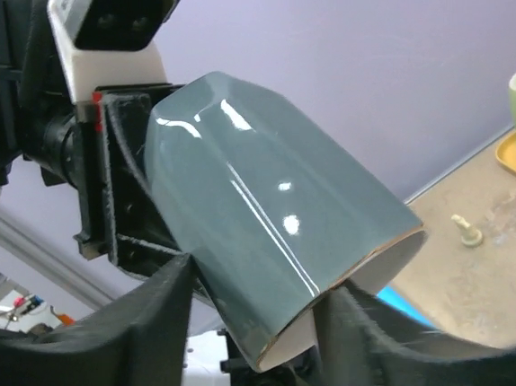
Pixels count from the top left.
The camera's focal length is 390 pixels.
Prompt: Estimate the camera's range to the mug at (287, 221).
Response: 11.8cm.

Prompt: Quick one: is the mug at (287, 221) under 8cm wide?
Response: Yes.

